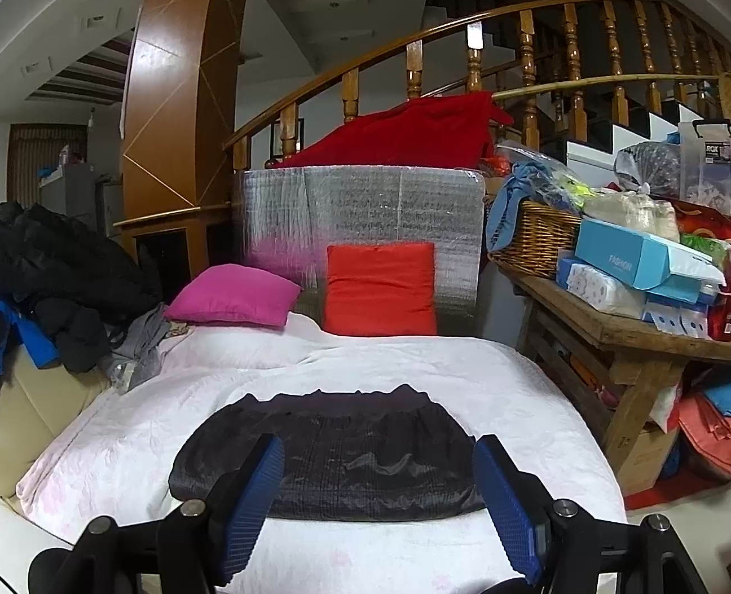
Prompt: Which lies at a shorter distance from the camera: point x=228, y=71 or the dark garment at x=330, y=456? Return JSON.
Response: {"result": "dark garment at x=330, y=456"}

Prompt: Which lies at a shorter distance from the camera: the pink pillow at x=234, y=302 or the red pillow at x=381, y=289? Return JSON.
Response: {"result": "pink pillow"}

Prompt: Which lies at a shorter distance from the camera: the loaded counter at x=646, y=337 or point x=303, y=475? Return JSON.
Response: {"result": "point x=303, y=475"}

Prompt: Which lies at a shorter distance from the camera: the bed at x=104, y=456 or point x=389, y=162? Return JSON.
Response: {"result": "bed at x=104, y=456"}

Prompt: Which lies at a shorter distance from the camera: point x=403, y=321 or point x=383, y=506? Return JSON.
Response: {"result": "point x=383, y=506"}

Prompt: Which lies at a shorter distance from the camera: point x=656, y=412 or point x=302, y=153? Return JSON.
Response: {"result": "point x=656, y=412"}

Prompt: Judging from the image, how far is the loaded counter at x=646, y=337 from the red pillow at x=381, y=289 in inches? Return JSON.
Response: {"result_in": 33.2}

